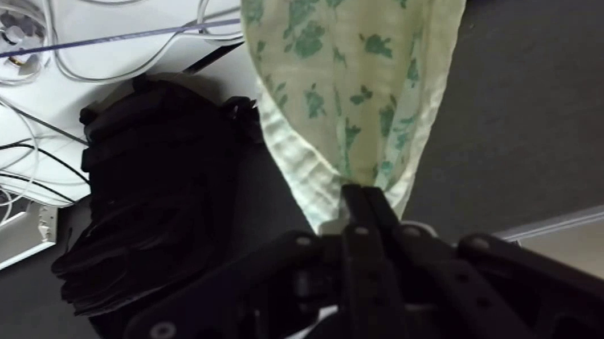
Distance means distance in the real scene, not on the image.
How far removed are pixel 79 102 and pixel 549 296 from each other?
0.930m

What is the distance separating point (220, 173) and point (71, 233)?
0.630 metres

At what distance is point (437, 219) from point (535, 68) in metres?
0.261

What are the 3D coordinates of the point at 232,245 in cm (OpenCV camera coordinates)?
(-13.7, 14.9, 81.5)

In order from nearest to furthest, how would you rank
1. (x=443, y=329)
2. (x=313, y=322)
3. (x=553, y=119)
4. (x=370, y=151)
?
(x=443, y=329), (x=313, y=322), (x=370, y=151), (x=553, y=119)

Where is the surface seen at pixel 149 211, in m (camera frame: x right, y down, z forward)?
(-0.273, 0.075, 0.740)

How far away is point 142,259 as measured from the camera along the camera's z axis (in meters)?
0.664

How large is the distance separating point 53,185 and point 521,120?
3.636ft

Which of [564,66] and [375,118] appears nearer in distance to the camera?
[375,118]

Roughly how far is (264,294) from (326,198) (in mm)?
77

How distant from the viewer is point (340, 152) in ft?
0.564

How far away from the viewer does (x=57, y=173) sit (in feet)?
3.480

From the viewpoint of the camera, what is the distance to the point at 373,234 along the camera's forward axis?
0.418 ft

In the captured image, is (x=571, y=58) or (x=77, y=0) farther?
(x=77, y=0)

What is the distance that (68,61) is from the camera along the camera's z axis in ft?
2.497

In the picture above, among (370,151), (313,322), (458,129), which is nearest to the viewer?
(313,322)

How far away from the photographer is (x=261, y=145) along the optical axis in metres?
0.883

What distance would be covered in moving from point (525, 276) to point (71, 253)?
31.46 inches

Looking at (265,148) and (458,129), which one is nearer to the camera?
(458,129)

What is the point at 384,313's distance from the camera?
86 mm

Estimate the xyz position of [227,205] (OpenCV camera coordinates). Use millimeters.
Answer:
(-146, 70, 811)

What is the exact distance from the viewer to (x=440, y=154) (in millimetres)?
640

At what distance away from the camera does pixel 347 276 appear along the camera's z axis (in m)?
0.099
